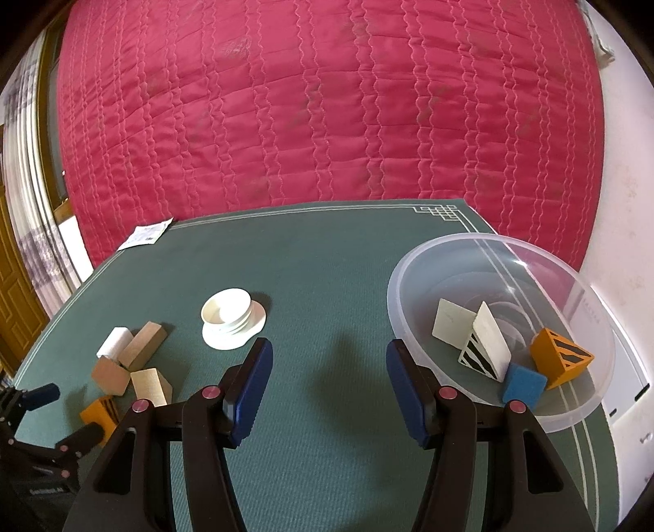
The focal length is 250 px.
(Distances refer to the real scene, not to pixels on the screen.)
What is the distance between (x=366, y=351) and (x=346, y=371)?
2.4 centimetres

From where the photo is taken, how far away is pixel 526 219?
438 mm

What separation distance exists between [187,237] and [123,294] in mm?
175

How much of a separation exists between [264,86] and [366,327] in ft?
1.494

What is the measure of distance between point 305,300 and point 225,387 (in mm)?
171

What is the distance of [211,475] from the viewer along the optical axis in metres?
0.040

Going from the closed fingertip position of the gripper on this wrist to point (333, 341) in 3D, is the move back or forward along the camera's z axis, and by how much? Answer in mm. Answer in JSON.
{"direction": "forward", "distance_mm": 72}

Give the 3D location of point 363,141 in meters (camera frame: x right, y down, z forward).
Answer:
(0.066, -0.250, 0.415)

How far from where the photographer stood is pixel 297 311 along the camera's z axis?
0.235 metres

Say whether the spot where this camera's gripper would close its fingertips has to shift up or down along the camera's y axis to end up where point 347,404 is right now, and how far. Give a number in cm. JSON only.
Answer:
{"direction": "down", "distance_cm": 4.9}

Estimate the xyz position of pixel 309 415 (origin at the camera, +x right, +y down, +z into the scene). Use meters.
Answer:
(-0.012, 0.092, 0.149)

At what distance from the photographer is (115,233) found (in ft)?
1.826

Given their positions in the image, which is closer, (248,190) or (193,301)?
(193,301)

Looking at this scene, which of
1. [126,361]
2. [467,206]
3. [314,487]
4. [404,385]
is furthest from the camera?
[467,206]

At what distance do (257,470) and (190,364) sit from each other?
0.376 ft

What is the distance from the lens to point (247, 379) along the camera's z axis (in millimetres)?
83

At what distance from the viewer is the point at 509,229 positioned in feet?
1.503

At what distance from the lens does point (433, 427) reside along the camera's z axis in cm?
6.2

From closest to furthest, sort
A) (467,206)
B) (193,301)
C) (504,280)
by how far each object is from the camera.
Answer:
(504,280), (193,301), (467,206)

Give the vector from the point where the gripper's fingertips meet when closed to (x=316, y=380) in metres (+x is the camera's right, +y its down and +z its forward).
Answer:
(-0.009, 0.038, 0.043)

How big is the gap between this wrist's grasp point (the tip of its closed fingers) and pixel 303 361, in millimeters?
68

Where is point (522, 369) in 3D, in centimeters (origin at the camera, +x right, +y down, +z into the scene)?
(13.6, 6.5, 12.8)

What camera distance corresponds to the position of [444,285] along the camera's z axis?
9.20 inches

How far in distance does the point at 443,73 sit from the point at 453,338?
0.458 m

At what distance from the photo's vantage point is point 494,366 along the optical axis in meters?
0.141

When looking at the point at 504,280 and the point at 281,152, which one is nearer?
the point at 504,280

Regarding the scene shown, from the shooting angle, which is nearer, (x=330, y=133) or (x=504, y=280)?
(x=504, y=280)
